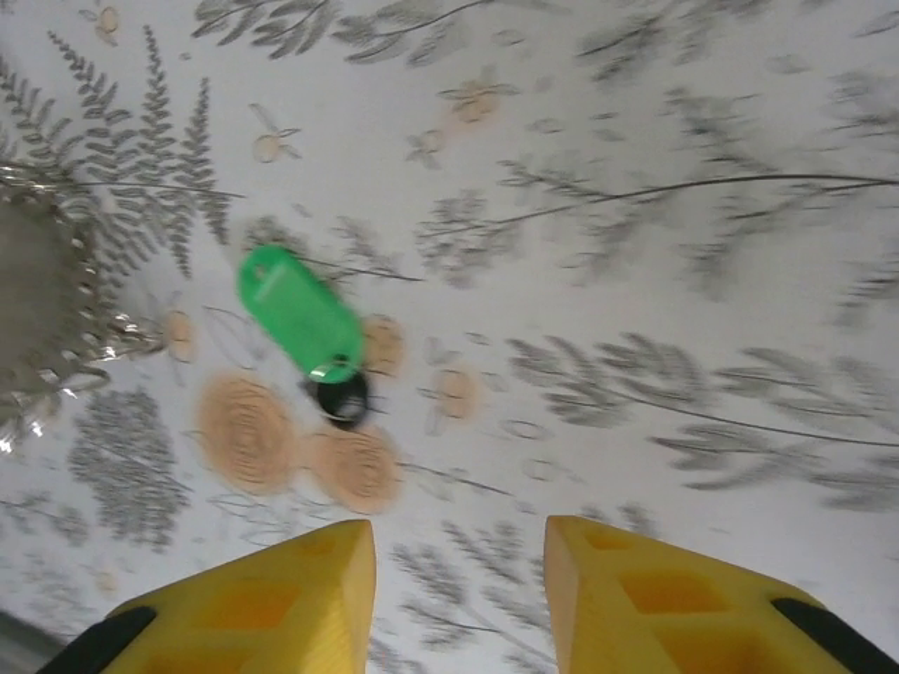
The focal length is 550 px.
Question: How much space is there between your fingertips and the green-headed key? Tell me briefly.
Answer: Right now, the green-headed key is 3.6 inches from the gripper tips.

